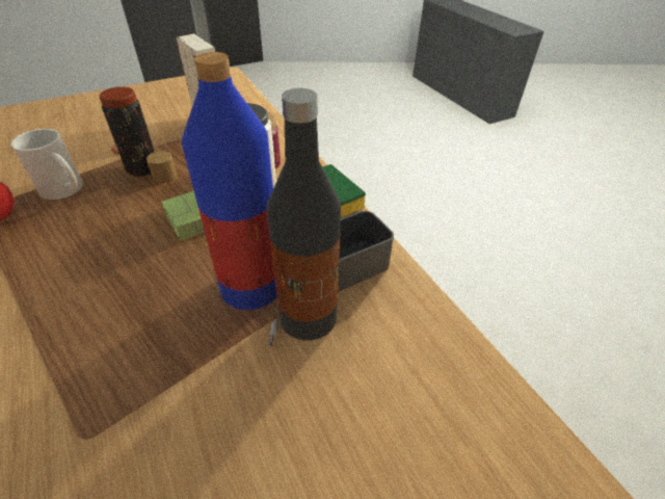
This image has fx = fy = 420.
Operator: I need the actual distance from the cylinder @ <161, 166> to the jar @ <128, 129>, not the on-screen one. No need to be exact. Answer in a sentence.
Robot: A straight line from the cylinder @ <161, 166> to the jar @ <128, 129> would be 79 millimetres long.
Operator: The spot at <240, 288> or the cylinder @ <161, 166>: which one is nearer the camera? Answer in a sentence.
Robot: Between the spot at <240, 288> and the cylinder @ <161, 166>, the one that comes first in depth is the spot at <240, 288>.
Operator: How far away from the viewer does the mug @ <48, 163> sit? No need to be exact. Answer in a sentence.
Robot: From where the picture was taken, the mug @ <48, 163> is about 689 millimetres away.
Operator: How far is the jar @ <128, 129> from me, looking through this camera? No need to be exact. Answer in a sentence.
Robot: From where the picture was taken, the jar @ <128, 129> is about 716 millimetres away.
